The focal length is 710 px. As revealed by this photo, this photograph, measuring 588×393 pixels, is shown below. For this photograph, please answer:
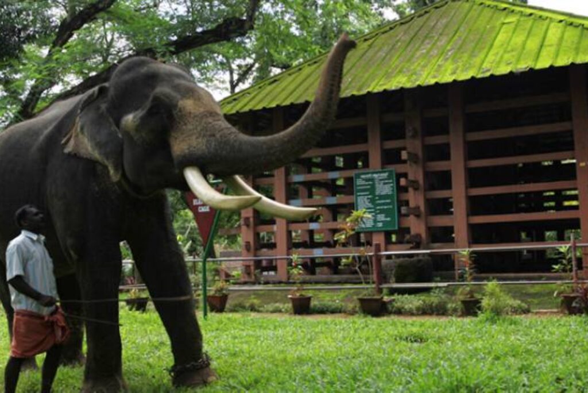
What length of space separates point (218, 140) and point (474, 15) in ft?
34.0

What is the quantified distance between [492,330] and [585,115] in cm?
504

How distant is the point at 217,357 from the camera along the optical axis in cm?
672

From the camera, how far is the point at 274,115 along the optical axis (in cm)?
1366

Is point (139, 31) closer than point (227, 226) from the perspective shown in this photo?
Yes

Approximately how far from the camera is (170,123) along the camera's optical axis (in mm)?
4812

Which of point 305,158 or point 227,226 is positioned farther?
point 227,226

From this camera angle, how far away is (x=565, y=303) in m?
9.07

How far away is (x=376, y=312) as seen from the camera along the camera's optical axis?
10.1 m

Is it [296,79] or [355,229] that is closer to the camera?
[355,229]

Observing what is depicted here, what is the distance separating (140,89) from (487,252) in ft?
32.0

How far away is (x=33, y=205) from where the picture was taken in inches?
221

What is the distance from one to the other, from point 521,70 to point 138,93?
6.95 m

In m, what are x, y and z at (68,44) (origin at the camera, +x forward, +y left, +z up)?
(13.40, 4.24, 2.85)

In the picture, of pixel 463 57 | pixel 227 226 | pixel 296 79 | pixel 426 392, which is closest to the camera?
pixel 426 392

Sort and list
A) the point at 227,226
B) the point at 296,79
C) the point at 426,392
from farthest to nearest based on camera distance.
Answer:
the point at 227,226 → the point at 296,79 → the point at 426,392

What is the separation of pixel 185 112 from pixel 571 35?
845 cm

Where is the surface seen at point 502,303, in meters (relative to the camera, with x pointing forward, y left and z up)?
(8.95, -2.61, -1.34)

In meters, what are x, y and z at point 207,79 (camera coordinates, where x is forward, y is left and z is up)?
(22.58, 2.73, 3.70)

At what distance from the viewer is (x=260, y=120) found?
582 inches

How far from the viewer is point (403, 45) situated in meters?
13.5

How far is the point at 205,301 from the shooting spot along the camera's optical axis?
10273 millimetres

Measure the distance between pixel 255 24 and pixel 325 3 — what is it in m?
2.28
